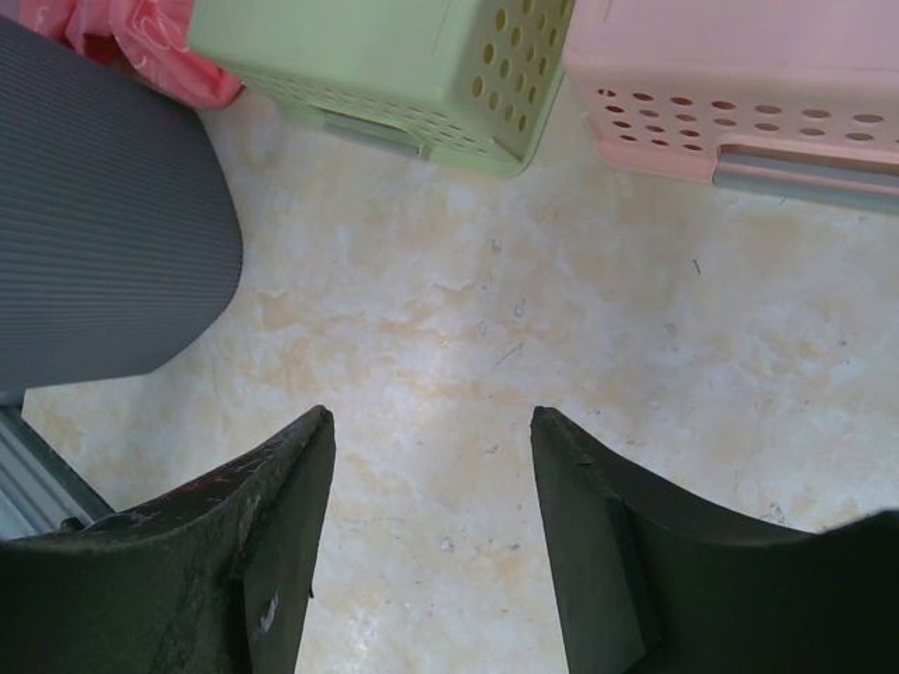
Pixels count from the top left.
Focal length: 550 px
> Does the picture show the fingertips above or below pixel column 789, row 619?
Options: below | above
above
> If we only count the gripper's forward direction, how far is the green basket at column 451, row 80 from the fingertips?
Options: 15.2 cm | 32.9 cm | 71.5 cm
15.2 cm
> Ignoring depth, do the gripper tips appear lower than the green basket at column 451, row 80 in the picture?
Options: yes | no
yes
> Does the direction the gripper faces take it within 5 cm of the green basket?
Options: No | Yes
Yes
